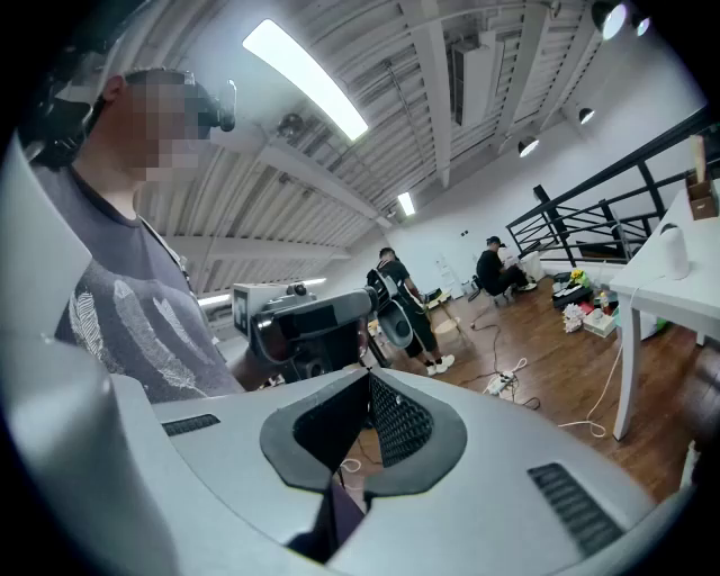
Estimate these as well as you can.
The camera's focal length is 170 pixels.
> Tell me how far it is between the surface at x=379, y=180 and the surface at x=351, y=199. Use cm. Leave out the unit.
90.6
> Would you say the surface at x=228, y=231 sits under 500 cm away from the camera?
yep
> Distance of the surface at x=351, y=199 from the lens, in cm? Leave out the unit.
263.1
